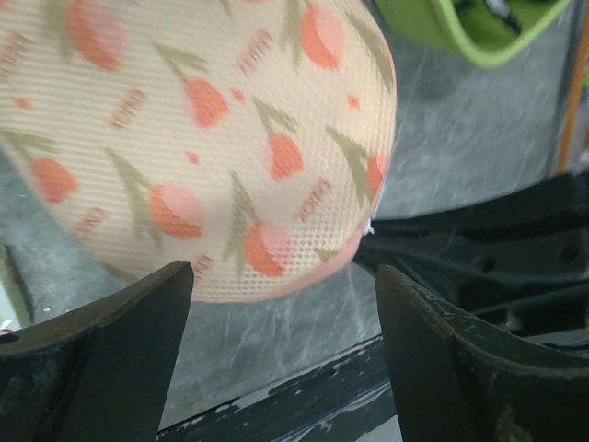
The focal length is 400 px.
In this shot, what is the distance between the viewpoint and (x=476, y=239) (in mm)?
194

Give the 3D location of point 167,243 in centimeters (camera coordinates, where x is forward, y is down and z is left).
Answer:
(18.1, 1.0, 5.8)

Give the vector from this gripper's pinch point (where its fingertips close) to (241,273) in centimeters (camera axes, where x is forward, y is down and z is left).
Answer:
(3.8, 0.6, 2.1)

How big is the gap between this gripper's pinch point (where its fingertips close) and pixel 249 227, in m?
0.043

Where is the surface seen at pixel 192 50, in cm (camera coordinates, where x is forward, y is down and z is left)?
(17.7, -7.6, 4.5)

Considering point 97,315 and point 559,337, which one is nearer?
point 97,315

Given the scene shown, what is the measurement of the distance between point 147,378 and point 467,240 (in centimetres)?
15.5

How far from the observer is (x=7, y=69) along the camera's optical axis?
157 millimetres

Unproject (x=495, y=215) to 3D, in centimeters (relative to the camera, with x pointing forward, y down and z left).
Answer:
(18.9, -0.2, -9.7)

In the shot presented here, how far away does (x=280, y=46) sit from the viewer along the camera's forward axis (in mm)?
185

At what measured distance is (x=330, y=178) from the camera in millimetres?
190

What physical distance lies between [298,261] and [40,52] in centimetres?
14.0

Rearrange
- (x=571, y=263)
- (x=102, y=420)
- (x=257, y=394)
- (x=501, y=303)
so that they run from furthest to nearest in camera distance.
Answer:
(x=257, y=394)
(x=501, y=303)
(x=571, y=263)
(x=102, y=420)

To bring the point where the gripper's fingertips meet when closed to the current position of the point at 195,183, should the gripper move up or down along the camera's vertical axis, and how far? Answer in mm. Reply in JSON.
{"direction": "up", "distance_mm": 35}

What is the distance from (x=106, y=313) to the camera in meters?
0.091

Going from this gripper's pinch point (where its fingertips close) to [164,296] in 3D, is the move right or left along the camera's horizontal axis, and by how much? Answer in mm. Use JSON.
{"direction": "left", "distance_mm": 35}

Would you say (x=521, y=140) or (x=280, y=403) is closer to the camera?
(x=280, y=403)

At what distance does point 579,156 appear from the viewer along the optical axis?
20.57 inches

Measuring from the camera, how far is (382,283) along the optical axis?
0.139 meters

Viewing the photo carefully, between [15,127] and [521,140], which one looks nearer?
[15,127]

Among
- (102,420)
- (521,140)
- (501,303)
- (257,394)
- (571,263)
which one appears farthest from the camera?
(521,140)

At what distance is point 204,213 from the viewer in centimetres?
18.3

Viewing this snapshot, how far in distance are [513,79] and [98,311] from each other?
48.3cm

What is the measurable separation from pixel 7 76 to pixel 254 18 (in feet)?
0.342

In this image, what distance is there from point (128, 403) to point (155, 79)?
13.5 cm

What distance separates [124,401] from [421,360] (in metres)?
0.071

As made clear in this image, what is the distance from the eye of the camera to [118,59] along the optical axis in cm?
17.0
